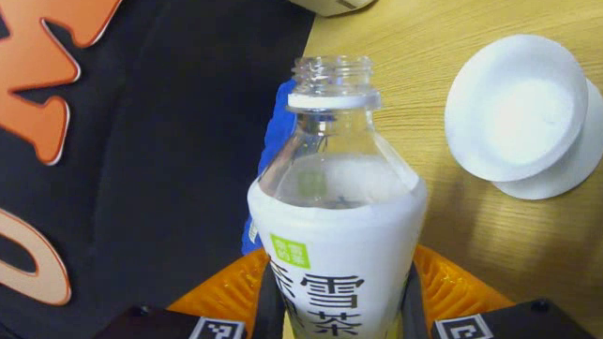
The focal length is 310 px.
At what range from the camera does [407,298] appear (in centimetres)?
9.7

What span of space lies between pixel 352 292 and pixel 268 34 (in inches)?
23.20

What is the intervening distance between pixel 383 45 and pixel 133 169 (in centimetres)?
48.1

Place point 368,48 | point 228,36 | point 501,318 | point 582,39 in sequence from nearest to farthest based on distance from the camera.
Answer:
point 501,318 < point 582,39 < point 368,48 < point 228,36

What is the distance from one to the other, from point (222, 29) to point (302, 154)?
1.767 ft

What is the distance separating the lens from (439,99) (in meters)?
0.20

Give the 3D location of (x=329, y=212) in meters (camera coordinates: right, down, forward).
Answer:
(0.007, 0.013, 0.078)

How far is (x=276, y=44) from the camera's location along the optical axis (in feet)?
1.85

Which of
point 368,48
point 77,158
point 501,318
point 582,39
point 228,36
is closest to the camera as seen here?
point 501,318

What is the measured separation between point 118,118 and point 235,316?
51.3cm

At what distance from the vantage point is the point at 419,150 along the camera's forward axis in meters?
0.21

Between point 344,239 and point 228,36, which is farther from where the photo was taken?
point 228,36

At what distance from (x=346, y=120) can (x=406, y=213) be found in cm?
3.5

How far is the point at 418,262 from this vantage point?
0.12 m

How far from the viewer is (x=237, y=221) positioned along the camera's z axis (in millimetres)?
611

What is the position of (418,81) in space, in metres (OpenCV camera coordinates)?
(0.096, -0.081, 0.223)

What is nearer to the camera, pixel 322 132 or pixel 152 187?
pixel 322 132

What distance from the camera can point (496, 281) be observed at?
0.426 ft

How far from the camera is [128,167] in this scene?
0.49 meters

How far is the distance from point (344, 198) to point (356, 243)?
1.4 centimetres

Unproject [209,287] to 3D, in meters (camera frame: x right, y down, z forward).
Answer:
(-0.036, 0.053, 0.105)

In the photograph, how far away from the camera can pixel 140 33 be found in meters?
0.44

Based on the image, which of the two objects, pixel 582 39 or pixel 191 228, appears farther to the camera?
pixel 191 228
